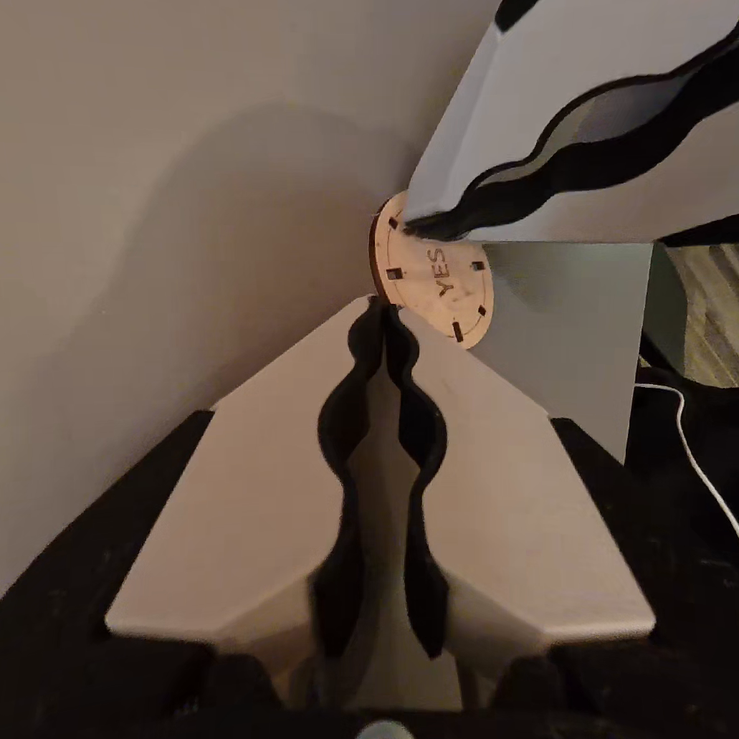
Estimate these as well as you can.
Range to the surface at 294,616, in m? The distance from the camera to the surface at 294,616 is 0.068 metres.
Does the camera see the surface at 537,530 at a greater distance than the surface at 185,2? no
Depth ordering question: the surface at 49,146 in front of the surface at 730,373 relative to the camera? yes
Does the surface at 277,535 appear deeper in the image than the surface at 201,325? no
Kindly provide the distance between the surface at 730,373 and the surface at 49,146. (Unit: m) The distance from the surface at 730,373 to the surface at 49,146 is 2.932 metres.
